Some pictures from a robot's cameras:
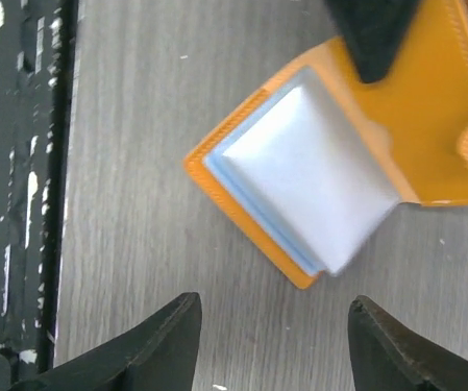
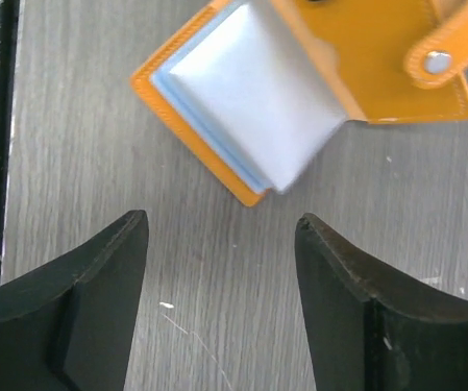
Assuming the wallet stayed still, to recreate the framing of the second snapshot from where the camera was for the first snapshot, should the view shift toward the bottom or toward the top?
Toward the bottom.

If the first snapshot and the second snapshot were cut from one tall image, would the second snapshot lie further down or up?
Down.

